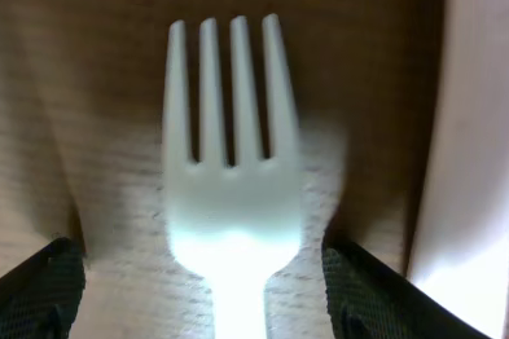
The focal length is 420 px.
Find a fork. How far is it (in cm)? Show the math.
Location: (235, 205)
Edge pixels: (163, 186), (299, 177)
Size in pixels = √((299 - 163)² + (186 - 177)²) = 136 px
Physical size ≈ 2.8 cm
Distance = focal length × physical size / size in pixels = 420 × 2.8 / 136 = 8.6 cm
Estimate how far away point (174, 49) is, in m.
0.074
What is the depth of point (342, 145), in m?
0.082
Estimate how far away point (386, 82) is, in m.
0.076
